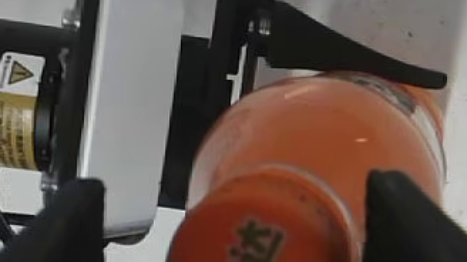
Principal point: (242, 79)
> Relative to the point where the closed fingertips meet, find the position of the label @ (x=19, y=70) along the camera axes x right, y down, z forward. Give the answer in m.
(-0.075, -0.029, 0.118)
